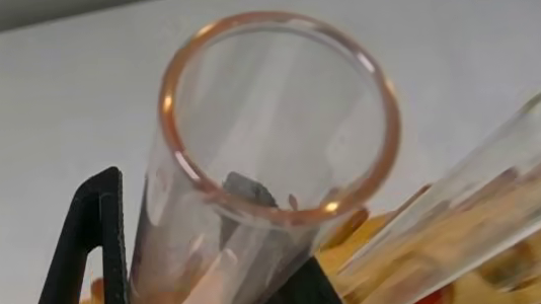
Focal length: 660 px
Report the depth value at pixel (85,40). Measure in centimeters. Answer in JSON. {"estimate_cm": 33.7}
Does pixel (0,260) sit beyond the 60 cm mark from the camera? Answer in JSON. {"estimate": false}
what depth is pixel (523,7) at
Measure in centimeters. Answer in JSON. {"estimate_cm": 41.3}
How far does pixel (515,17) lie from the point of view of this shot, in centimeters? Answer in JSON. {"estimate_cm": 40.7}
